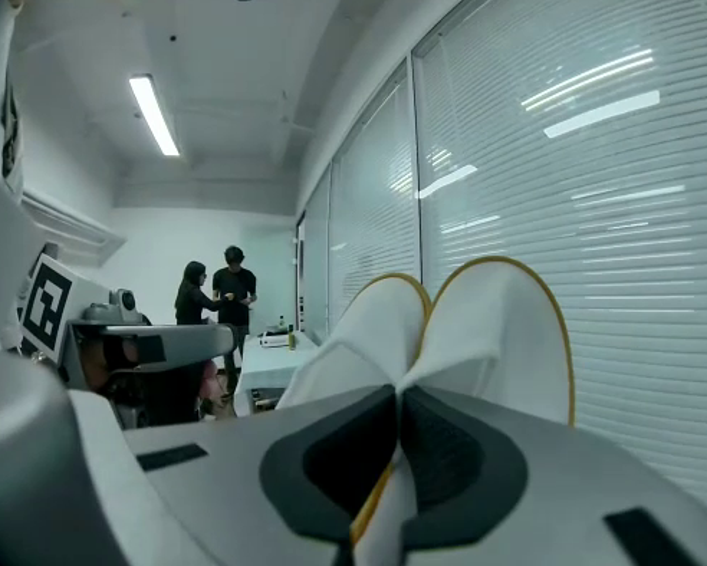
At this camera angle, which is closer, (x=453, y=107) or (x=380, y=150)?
(x=453, y=107)

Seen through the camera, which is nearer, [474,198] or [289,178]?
[474,198]

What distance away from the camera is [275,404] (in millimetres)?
2217

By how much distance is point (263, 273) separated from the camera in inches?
132.74

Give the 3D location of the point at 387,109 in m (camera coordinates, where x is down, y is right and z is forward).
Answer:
(-0.861, 0.134, 0.909)

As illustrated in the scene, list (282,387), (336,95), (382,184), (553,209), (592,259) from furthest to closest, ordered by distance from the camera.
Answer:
(336,95) > (282,387) > (382,184) > (553,209) > (592,259)

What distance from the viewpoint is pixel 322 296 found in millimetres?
1807

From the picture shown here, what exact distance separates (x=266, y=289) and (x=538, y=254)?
3.489 m

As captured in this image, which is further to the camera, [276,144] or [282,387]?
[276,144]

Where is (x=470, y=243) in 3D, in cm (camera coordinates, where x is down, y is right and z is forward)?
(-10.4, 30.0, 50.5)

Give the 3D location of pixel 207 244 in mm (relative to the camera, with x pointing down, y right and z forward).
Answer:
(-558, -2217, 3098)

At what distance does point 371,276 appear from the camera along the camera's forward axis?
40.02 inches

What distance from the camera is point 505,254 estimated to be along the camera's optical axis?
1.353 ft

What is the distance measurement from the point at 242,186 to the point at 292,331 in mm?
2822

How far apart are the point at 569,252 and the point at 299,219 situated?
3294 millimetres

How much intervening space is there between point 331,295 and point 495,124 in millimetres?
1379

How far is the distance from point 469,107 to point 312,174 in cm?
221.6

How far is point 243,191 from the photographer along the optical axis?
332.2 centimetres

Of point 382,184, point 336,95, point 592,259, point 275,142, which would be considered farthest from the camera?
point 275,142

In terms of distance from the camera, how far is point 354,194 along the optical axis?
1231mm

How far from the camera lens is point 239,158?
3280 millimetres

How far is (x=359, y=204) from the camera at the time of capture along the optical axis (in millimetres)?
1148

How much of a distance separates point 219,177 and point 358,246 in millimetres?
3355
